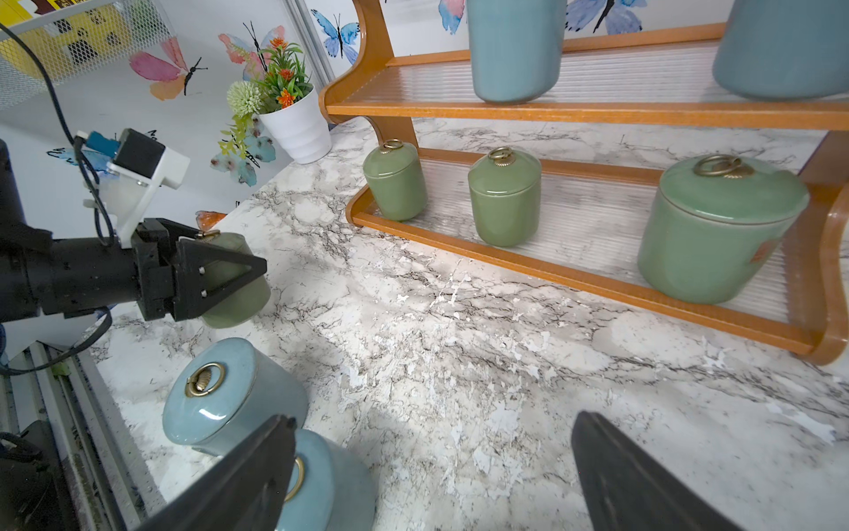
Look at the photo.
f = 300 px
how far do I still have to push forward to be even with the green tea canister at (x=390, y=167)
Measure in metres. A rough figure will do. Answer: The forward offset of the green tea canister at (x=390, y=167) from the gripper's fingertips along the approach axis is 0.31m.
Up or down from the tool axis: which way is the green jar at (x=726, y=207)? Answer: In the gripper's own frame, pointing straight at the green jar at (x=726, y=207) requires the gripper to move up.
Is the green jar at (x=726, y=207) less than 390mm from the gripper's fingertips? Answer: Yes
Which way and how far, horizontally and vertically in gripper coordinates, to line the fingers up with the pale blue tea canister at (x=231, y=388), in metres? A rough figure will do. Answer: The in-plane displacement from the gripper axis to the pale blue tea canister at (x=231, y=388) amounts to 0.16m left and 0.09m down.
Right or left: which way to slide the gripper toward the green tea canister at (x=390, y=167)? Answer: Aligning the TCP with the green tea canister at (x=390, y=167) requires a shift to the left.
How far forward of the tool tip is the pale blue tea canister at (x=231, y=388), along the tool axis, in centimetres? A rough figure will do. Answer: The axial distance from the jaws to the pale blue tea canister at (x=231, y=388) is 10cm.
